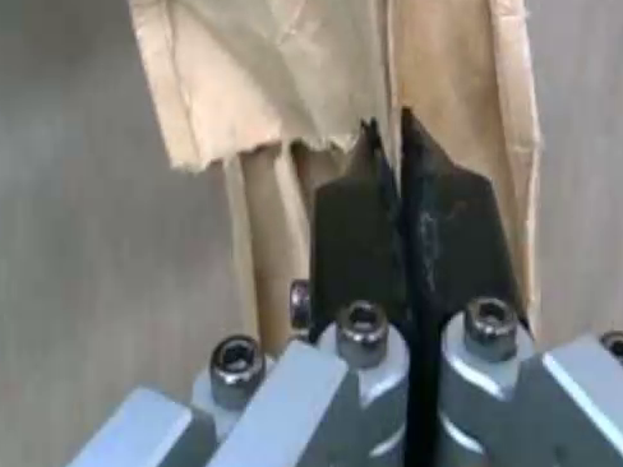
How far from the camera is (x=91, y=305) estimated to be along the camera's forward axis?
0.296 metres

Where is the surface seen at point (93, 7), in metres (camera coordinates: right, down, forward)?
(-0.132, -0.104, 0.375)

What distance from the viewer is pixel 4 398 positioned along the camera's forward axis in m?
0.277

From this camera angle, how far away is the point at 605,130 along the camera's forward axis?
35.0 cm

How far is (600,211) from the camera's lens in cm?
32.7

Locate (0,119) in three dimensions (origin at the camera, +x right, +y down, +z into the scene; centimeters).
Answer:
(-16.8, -4.7, 33.8)

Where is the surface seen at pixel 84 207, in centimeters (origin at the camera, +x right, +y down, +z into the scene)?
(-11.4, -1.0, 31.8)

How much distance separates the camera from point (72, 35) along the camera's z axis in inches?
14.39

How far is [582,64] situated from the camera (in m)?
0.371

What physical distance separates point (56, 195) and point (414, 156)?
0.792 feet

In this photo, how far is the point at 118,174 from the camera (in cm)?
32.6

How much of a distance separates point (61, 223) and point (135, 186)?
38 millimetres

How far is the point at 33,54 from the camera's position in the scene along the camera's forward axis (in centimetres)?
35.8

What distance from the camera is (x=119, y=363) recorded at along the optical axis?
285 mm

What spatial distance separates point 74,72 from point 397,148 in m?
0.275

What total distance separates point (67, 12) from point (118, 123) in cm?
7.7
